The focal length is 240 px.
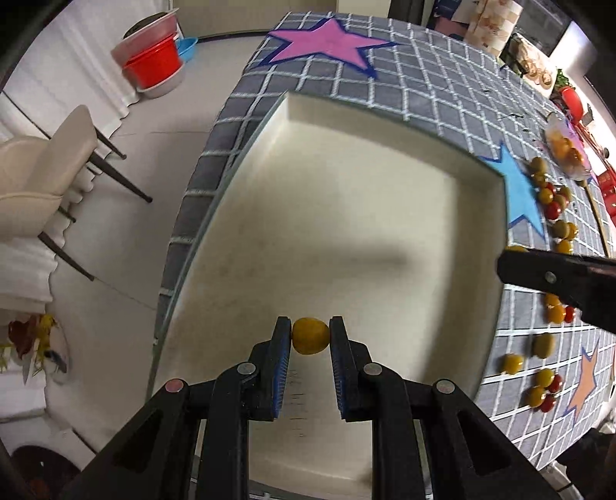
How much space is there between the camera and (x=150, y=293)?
2.350 feet

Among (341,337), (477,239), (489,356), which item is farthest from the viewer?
(477,239)

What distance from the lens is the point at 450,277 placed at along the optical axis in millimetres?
164

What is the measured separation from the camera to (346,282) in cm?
16.3

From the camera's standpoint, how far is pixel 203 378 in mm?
147

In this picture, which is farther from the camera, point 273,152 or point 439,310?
point 273,152

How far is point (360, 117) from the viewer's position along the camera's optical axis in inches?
6.83

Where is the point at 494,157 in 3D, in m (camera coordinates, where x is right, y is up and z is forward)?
(0.217, 0.123, 0.196)

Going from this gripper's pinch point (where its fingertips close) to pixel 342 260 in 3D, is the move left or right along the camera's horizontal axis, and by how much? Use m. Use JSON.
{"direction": "right", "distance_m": 0.023}

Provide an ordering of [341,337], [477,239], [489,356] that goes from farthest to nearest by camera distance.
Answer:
[477,239] → [489,356] → [341,337]

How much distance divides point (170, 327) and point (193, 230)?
80mm

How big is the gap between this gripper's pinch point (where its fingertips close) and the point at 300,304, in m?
0.031

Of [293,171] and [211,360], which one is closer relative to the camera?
[211,360]

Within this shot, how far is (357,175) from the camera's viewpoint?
0.601ft

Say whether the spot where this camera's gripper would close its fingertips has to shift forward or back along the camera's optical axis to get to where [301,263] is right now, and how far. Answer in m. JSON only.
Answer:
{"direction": "forward", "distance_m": 0.036}

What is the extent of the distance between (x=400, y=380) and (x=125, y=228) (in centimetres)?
108.0

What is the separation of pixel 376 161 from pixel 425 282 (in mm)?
109

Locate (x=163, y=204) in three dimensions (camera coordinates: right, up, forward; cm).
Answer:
(-57.5, 22.9, 78.6)

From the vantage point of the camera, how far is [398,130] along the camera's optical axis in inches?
6.73

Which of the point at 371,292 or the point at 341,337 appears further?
the point at 371,292

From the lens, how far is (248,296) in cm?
16.1

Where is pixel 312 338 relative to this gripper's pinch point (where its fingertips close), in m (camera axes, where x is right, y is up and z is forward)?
(0.002, -0.002, -0.019)

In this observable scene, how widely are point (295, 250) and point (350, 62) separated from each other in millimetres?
267

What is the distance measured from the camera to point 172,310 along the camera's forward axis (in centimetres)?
13.7

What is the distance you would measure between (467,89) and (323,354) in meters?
0.403

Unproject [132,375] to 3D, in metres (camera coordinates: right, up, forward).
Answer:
(-0.693, -0.443, 0.651)

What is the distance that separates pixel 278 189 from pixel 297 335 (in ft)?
0.379
